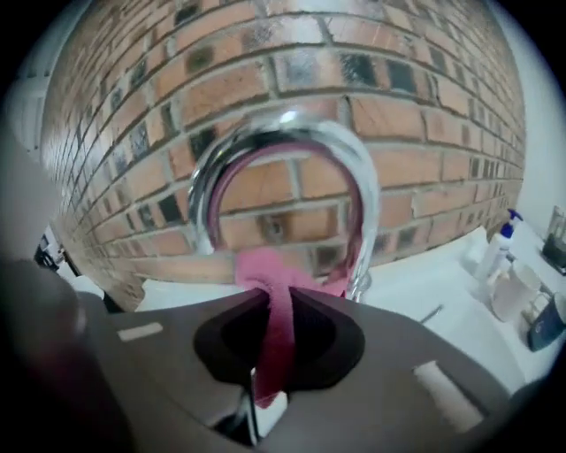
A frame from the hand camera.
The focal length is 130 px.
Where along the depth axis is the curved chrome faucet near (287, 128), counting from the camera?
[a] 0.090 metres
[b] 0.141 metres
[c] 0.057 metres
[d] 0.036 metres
[c] 0.057 metres
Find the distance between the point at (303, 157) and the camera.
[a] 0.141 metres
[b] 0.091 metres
[a] 0.141 metres
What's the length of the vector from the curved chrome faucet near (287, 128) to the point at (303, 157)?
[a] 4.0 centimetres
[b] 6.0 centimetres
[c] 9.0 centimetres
[c] 9.0 centimetres
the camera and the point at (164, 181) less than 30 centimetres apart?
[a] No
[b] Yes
[b] Yes
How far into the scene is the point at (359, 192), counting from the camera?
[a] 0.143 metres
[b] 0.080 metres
[b] 0.080 metres
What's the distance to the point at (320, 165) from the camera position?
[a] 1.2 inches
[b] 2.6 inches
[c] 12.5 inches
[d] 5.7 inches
[d] 5.7 inches
